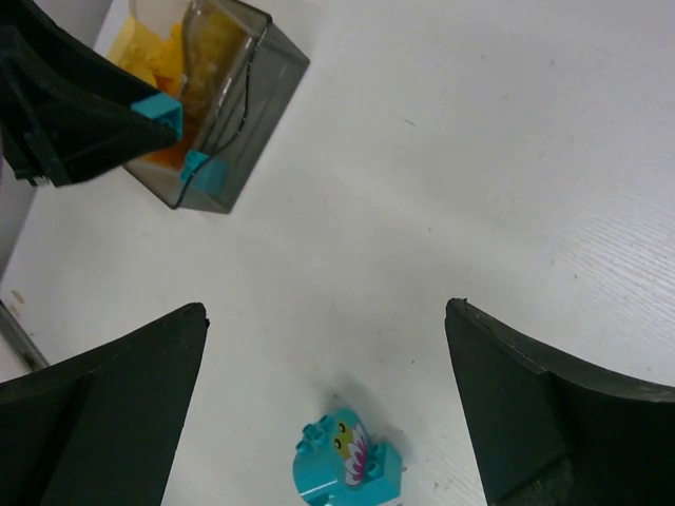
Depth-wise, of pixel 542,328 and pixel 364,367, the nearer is pixel 542,328.
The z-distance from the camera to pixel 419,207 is 30.1 cm.
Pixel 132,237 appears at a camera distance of 43.5 cm.
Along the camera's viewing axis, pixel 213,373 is 37.8 cm out.
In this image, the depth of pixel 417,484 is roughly 29.3 cm.
